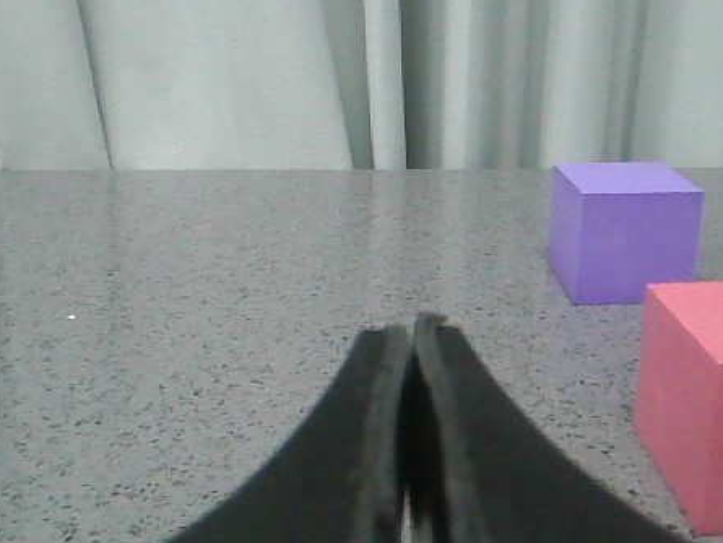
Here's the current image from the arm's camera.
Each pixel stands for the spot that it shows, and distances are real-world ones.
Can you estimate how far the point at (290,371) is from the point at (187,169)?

35.8 centimeters

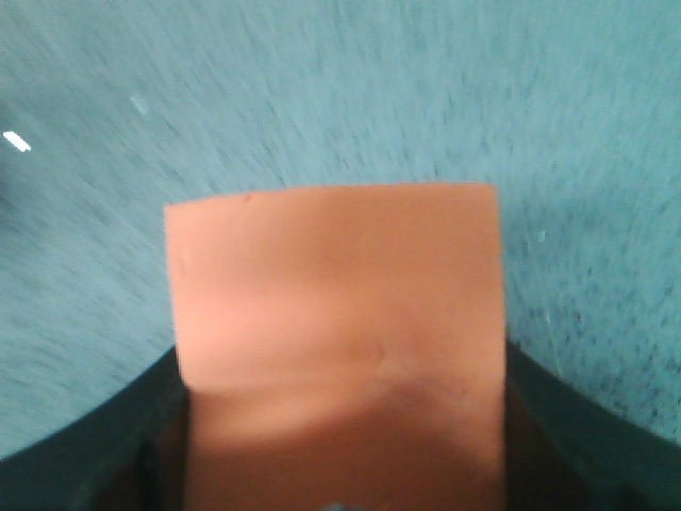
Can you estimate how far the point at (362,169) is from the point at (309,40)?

6.8 centimeters

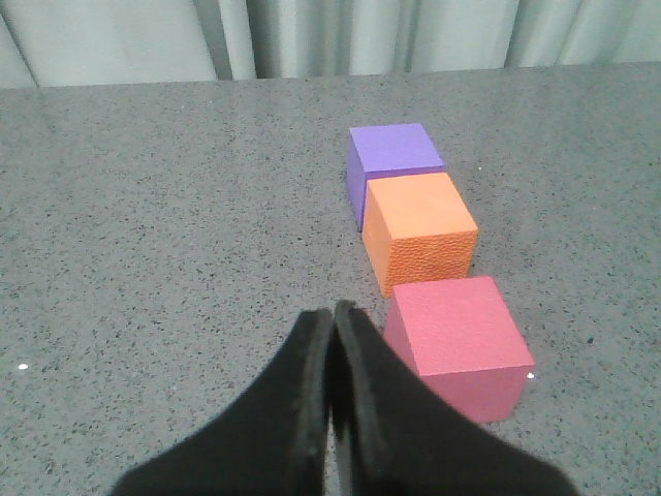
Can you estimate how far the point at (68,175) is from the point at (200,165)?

11.5 centimeters

